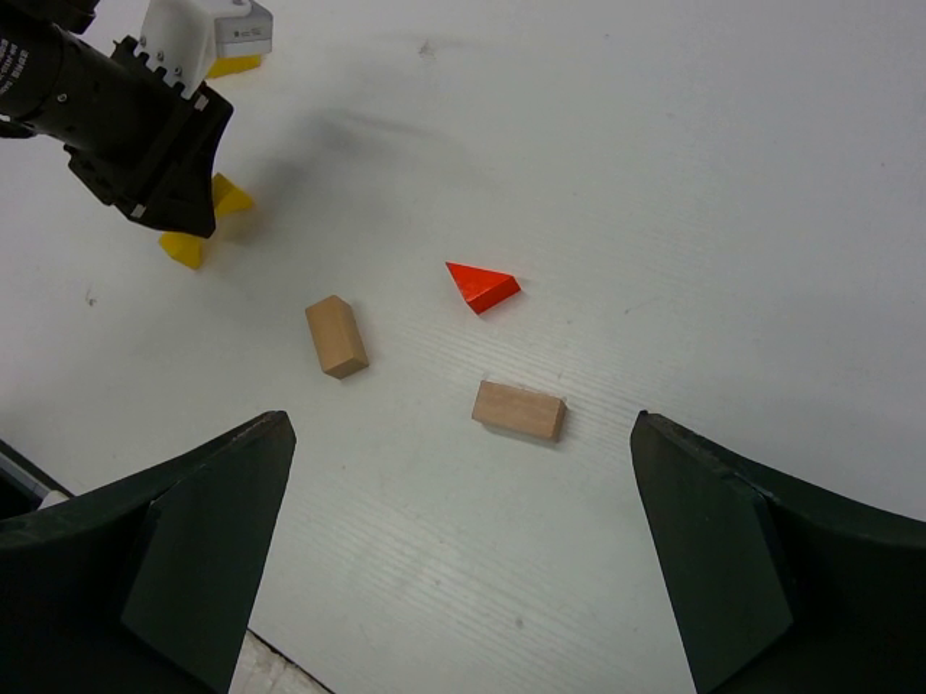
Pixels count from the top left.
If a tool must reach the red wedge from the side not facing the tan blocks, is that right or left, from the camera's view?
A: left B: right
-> B
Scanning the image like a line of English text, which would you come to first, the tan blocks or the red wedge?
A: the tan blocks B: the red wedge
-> A
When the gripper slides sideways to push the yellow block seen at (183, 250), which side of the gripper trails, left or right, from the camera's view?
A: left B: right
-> B
